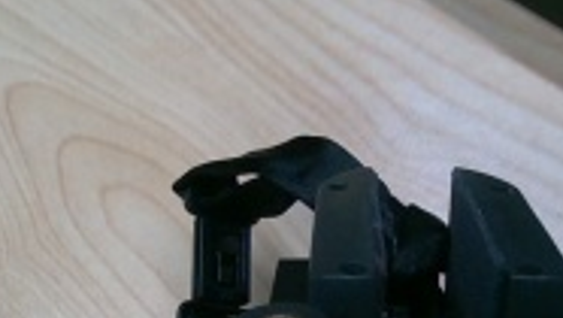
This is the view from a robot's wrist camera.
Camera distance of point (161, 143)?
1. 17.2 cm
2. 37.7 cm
1.
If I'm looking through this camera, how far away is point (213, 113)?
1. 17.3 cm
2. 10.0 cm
1.
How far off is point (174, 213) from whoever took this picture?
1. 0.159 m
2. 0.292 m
1.
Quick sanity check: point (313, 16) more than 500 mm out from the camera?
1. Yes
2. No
2.
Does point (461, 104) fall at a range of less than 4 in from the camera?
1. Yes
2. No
2.
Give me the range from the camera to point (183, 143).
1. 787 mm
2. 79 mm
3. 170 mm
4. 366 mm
3.
